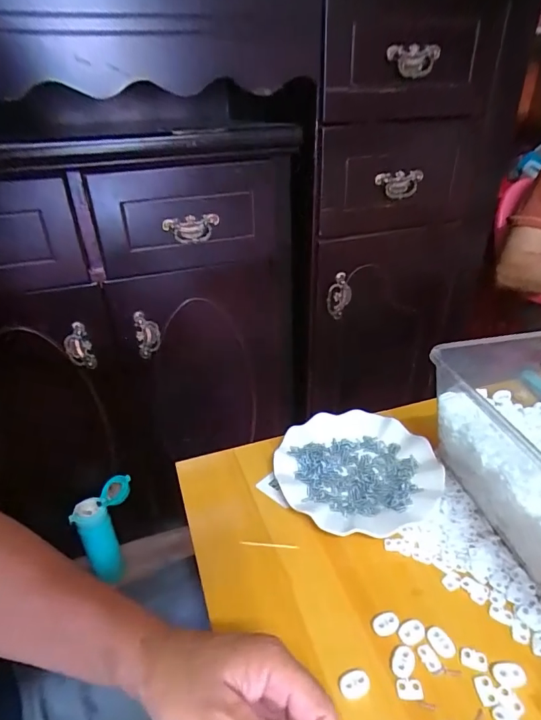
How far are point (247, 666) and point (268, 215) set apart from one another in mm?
638

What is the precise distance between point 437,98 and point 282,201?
31.4 centimetres

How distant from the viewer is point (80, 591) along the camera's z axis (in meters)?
0.317

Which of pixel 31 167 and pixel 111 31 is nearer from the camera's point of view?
pixel 111 31

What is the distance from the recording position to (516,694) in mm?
321

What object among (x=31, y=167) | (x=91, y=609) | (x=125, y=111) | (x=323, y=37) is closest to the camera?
(x=91, y=609)

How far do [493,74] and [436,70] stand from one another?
4.60 inches

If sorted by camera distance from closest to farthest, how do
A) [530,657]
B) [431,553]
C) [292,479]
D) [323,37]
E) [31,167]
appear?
[530,657], [431,553], [292,479], [31,167], [323,37]

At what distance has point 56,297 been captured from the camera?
26.88 inches

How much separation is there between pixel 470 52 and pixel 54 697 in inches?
38.90

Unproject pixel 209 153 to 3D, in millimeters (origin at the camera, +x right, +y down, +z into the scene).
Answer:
(-90, -303, 639)

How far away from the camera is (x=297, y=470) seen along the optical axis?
0.504 m

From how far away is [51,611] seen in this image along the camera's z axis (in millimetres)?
311

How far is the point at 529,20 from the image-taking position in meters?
0.669

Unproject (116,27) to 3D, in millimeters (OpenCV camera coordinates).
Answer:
(-174, -378, 495)

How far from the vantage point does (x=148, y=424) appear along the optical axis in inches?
34.22

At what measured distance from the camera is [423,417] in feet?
1.966

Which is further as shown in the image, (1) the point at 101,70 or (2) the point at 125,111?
(2) the point at 125,111

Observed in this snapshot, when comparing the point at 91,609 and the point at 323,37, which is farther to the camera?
the point at 323,37

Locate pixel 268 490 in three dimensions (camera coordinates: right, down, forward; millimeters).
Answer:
(-3, 149, 499)

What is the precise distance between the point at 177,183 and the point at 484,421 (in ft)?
1.730

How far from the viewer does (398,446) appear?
536 millimetres

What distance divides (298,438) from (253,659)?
290mm
